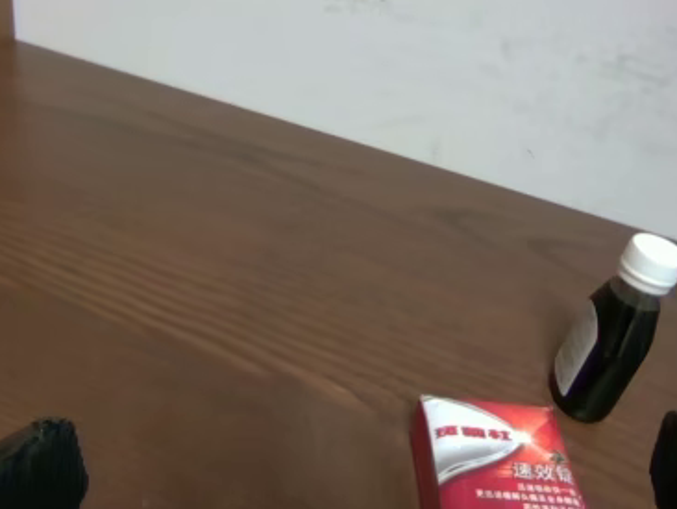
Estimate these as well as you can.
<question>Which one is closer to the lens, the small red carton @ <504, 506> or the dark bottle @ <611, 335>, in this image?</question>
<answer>The small red carton.</answer>
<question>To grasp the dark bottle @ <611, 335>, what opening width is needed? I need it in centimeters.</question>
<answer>3.9 cm.</answer>
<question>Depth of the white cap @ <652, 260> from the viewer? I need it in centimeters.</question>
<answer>30.8 cm.</answer>
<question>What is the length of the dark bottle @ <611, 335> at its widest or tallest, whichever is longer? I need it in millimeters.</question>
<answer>115 mm.</answer>
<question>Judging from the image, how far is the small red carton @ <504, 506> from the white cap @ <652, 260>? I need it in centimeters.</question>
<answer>14.8 cm.</answer>
